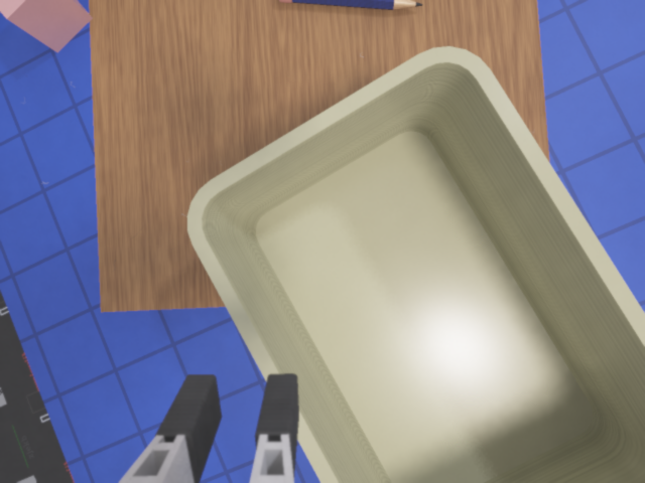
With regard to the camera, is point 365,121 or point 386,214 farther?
point 386,214

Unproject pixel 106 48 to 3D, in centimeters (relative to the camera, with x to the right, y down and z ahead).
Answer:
(-15.9, -14.2, 24.8)

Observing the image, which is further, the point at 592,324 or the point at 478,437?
the point at 478,437

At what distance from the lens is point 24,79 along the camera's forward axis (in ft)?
0.832

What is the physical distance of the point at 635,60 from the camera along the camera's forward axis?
0.702ft

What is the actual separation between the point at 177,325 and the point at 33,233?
130 millimetres

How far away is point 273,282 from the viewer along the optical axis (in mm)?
213

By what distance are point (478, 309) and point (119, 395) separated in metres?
0.256

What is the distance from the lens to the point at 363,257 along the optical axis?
0.224 m

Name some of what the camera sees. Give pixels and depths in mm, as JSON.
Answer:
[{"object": "bin", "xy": [429, 290], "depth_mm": 219}]

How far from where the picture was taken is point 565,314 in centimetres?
17.6

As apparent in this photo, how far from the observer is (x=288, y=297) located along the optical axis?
22.7 cm

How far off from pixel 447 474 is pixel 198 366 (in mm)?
180

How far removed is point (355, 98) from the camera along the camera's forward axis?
0.472 feet

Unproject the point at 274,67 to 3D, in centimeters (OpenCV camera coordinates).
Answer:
(-3.4, -12.2, 23.6)

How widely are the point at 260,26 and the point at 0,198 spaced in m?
0.232

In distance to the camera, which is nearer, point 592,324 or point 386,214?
point 592,324

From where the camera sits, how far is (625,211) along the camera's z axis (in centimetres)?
21.3
